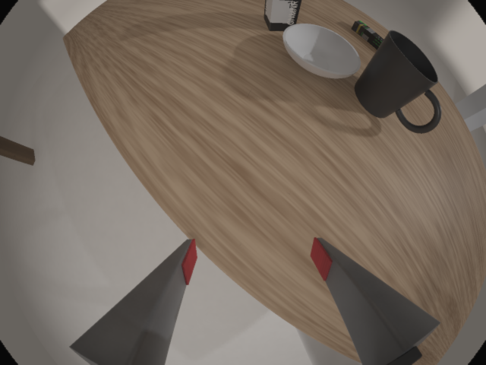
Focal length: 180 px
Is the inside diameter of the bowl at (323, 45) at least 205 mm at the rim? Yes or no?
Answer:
no
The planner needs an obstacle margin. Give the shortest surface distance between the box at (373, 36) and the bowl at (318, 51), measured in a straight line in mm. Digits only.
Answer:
121
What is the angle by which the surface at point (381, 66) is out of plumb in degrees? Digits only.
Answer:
2
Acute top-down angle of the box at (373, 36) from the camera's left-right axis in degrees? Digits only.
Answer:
51
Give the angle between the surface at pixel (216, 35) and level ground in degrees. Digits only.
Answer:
0
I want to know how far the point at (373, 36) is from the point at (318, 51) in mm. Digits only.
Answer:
153
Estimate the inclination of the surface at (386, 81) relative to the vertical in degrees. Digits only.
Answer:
3
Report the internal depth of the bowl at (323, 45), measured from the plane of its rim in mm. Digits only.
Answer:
33
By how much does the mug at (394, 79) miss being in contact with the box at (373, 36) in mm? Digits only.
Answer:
108
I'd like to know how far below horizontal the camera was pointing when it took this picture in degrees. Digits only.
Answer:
81
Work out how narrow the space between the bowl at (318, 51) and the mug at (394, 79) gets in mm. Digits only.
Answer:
7
